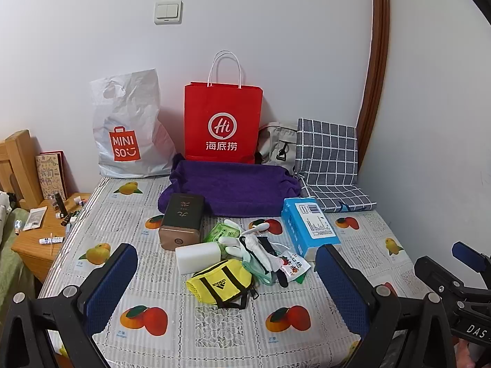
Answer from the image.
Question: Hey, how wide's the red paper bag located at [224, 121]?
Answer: ~22.6 cm.

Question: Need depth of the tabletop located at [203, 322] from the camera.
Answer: ~29.9 cm.

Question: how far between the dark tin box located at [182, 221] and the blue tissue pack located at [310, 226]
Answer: ~27.1 cm.

